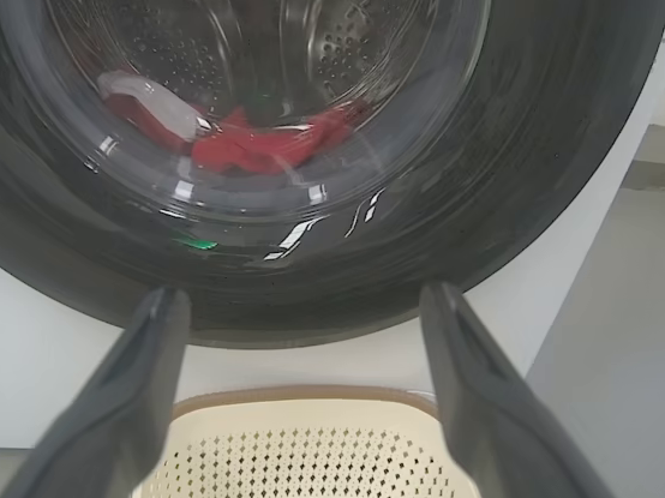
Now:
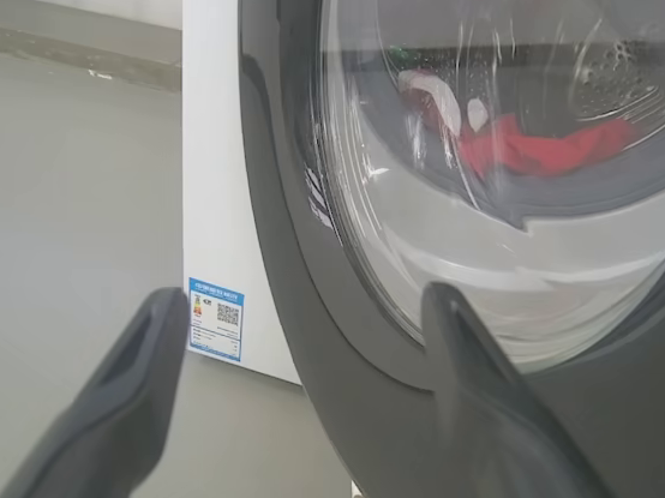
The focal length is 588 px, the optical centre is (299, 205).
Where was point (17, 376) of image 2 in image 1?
out of view
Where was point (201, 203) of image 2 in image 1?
out of view
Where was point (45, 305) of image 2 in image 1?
out of view
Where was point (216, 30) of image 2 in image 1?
out of view
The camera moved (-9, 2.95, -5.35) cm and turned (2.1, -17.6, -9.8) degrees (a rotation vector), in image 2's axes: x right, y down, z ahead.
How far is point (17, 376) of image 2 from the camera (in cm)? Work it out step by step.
Same point in image 1: out of view, so can't triangulate
Estimated depth ≈ 65.1 cm
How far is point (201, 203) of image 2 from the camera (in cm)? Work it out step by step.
Same point in image 1: out of view, so can't triangulate
Estimated depth ≈ 57.7 cm
